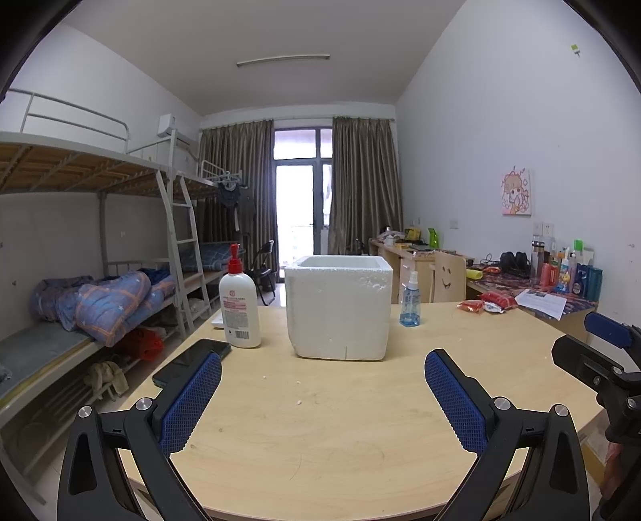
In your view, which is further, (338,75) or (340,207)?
(340,207)

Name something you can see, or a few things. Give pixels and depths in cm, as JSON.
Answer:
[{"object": "worktop", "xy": [321, 433], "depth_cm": 25.3}]

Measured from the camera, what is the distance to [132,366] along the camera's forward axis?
127.1cm

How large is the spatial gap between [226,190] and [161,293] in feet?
5.548

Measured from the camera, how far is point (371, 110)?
3.434 metres

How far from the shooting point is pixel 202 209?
3.736m

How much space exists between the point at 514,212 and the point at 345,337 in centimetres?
157.5

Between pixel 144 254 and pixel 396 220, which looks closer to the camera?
pixel 144 254

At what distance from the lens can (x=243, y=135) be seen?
3.477 metres

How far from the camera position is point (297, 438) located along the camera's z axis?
0.243 m

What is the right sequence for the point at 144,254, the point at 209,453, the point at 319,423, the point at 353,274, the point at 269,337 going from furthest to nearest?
the point at 144,254 > the point at 269,337 > the point at 353,274 > the point at 319,423 > the point at 209,453

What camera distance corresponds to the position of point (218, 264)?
9.836 feet

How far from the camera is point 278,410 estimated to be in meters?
0.291

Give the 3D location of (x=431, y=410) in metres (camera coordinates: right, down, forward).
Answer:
(0.147, 0.177, 0.275)

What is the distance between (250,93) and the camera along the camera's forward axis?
9.694 ft

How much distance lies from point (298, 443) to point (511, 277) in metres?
1.346

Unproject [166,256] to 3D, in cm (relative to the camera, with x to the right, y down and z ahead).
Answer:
(-220.8, -31.7, 299.1)

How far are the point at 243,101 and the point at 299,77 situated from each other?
1111mm
